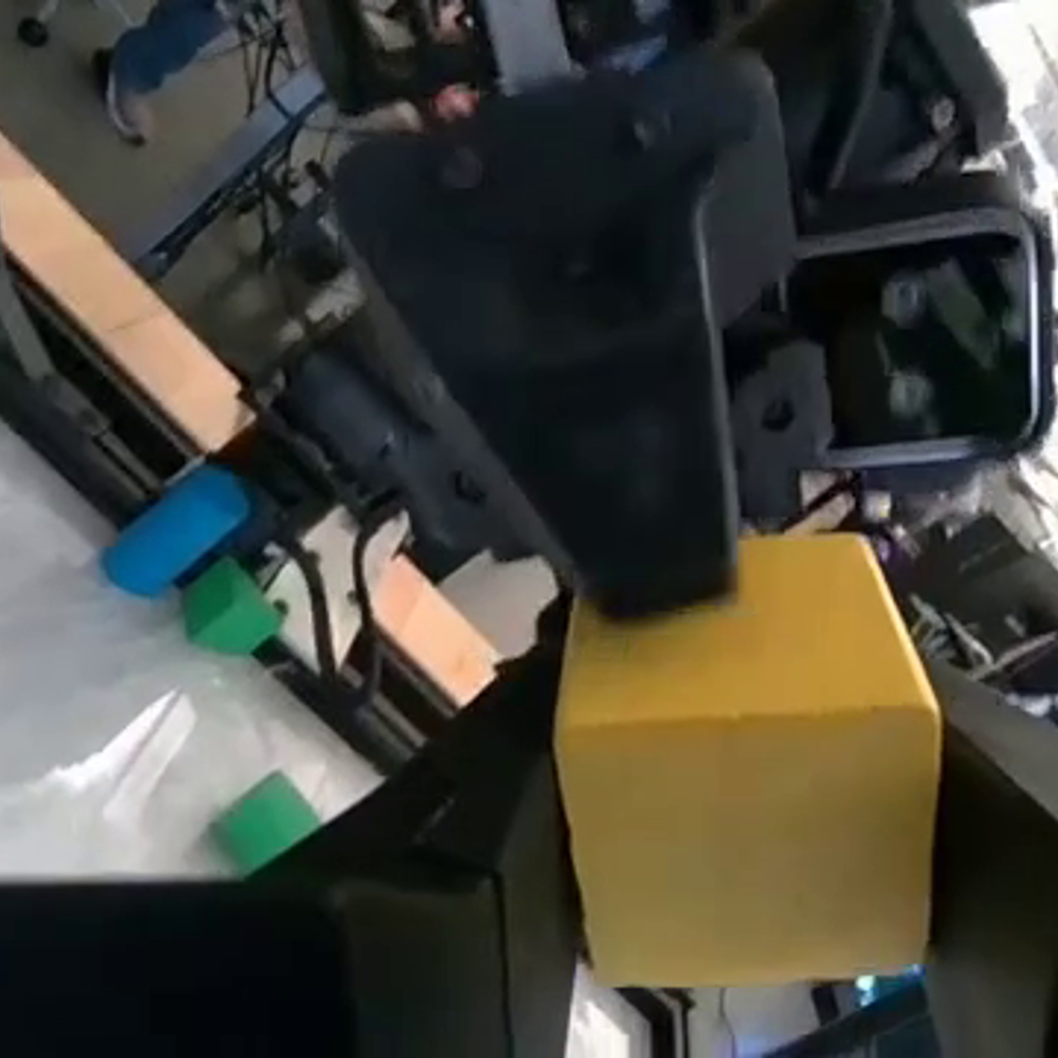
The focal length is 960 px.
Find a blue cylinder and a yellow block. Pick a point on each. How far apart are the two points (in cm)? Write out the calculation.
Blue cylinder: pixel (198, 512), depth ≈ 41.1 cm
Yellow block: pixel (747, 718), depth ≈ 7.9 cm
Gap in the image plane ≈ 19.3 cm
Depth gap = 41.1 - 7.9 = 33.2 cm
Total distance = √(gap in the image plane² + depth gap²) = √(19.3² + 33.2²) = 38.4 cm
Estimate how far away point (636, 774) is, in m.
0.081
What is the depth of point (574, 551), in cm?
9.6
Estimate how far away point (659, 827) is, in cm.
8.3
